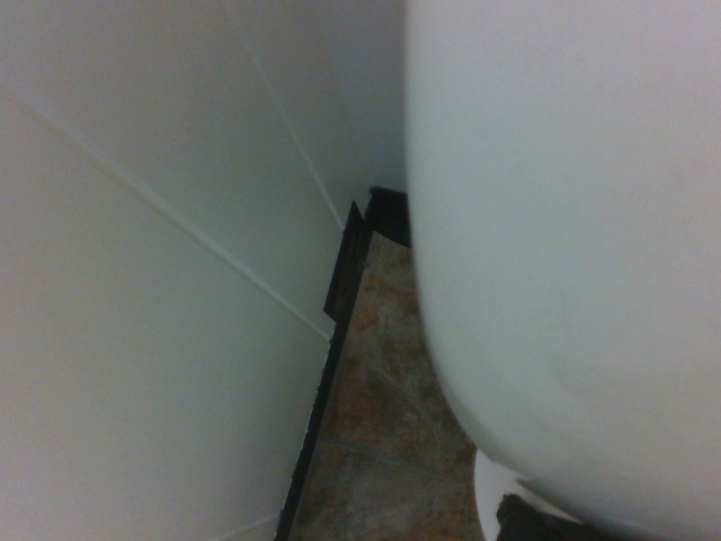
> Camera distance of the spot at pixel (232, 371) (metres)? Leave out the unit.
0.451
> Camera distance of the spot at pixel (106, 158) (metres)? Leave out the unit.
0.268
> Camera distance of the spot at pixel (135, 83) (metres)? Leave out the unit.
0.276
> Camera distance of the spot at pixel (454, 472) (metres)? Leave out the unit.
0.777
> Camera distance of the spot at pixel (383, 64) (metres)? Leave out the unit.
0.496
> Camera distance of the spot at pixel (142, 486) (metres)? Leave out the unit.
0.362
